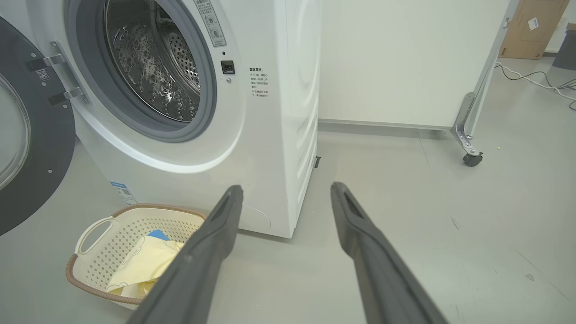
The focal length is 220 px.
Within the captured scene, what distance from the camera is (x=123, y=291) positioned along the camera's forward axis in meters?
0.445

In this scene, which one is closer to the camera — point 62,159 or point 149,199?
point 62,159

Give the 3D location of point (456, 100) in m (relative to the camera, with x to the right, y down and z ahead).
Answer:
(0.677, -0.247, 0.874)

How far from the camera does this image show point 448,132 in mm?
1033

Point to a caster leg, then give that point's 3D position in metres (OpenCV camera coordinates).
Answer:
(470,157), at (0.689, -0.017, 0.825)

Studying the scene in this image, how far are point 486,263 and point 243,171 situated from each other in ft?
2.098

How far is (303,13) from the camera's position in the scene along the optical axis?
0.423 metres

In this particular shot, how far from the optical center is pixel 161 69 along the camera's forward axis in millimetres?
574

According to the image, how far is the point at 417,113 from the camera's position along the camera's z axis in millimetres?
937

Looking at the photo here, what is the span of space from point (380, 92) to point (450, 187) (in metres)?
0.442

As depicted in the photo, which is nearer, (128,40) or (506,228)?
(128,40)

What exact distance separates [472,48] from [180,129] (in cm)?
98.8

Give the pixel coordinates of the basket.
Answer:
(135,207)

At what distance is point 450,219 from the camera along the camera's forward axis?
65.6 cm

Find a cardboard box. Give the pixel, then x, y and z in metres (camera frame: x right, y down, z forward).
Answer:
[533,27], at (2.207, -1.210, 1.855)

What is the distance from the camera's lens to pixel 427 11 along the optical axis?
0.728m

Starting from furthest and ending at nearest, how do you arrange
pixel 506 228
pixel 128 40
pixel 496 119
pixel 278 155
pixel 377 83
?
pixel 496 119, pixel 377 83, pixel 506 228, pixel 128 40, pixel 278 155

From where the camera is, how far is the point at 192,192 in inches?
23.18

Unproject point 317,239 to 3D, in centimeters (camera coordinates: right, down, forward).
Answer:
(8.6, 21.7, 62.9)

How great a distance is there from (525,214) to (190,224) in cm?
97.3
